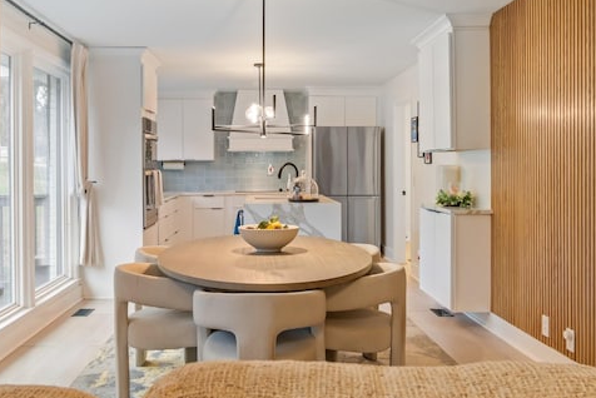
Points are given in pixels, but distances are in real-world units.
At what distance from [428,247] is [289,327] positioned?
2.64 m

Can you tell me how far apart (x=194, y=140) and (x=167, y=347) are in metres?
5.30

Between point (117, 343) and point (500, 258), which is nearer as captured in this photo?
point (117, 343)

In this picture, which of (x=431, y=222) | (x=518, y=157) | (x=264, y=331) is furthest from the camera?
(x=431, y=222)

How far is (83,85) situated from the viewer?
183 inches

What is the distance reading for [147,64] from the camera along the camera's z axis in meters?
5.10

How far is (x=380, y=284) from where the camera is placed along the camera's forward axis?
101 inches

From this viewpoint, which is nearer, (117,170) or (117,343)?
(117,343)

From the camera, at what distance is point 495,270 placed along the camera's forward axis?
13.5 feet

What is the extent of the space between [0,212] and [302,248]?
2.23 meters

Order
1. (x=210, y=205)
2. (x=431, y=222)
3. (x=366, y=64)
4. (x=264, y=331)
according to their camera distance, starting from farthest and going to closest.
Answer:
(x=210, y=205), (x=366, y=64), (x=431, y=222), (x=264, y=331)

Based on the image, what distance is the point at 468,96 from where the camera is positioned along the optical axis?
410 centimetres

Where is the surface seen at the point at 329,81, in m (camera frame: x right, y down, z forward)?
(0.43, -1.59, 7.05)

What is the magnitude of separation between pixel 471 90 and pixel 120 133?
3158 mm

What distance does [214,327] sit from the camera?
220 cm

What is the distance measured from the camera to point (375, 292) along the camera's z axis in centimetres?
256

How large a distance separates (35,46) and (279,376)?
4025mm

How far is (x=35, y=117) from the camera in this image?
4.26m

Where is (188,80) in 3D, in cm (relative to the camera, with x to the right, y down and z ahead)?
(-146, -158, 680)

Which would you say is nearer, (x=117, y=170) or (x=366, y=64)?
(x=117, y=170)

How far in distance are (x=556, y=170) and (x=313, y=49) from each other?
2606 mm

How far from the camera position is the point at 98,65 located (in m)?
4.88

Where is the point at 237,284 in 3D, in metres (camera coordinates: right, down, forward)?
(-0.27, 0.37, 2.29)
